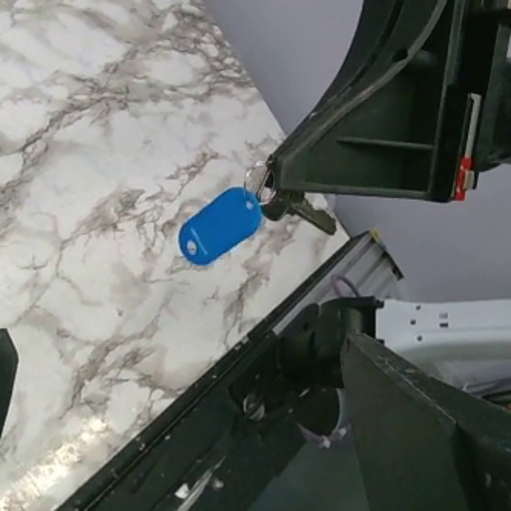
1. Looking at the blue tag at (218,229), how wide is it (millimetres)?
22 millimetres.
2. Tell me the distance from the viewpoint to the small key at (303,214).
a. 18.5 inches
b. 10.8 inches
b. 10.8 inches
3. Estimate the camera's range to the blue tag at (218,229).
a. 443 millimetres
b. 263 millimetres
b. 263 millimetres
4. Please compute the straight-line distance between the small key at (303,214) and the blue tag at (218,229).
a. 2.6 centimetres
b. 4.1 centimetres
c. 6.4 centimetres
b. 4.1 centimetres
